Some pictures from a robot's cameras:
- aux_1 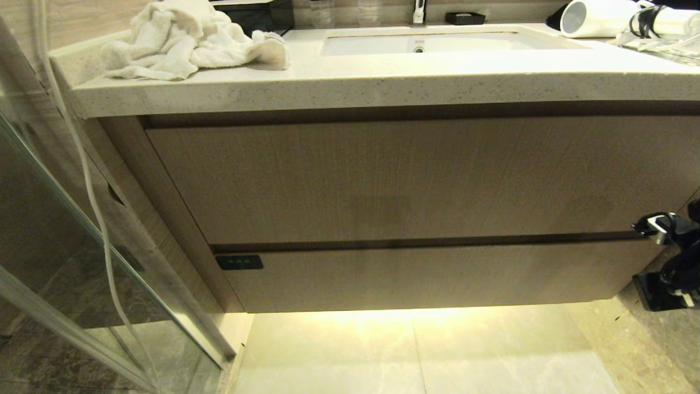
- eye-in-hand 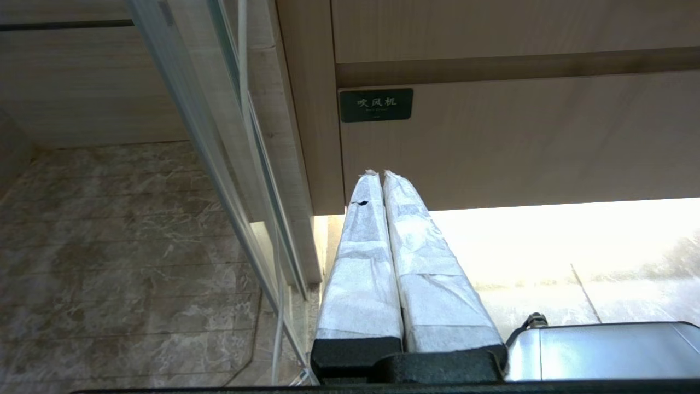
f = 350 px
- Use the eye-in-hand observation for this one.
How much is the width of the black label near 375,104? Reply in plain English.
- The black label near 375,104 is approximately 1.8 in in width.
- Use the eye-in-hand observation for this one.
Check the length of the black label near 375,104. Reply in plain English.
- The actual length of the black label near 375,104 is close to 4.0 in.
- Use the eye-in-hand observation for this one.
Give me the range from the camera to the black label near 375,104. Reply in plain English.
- Along the camera's viewing axis, the black label near 375,104 is 19.1 in out.
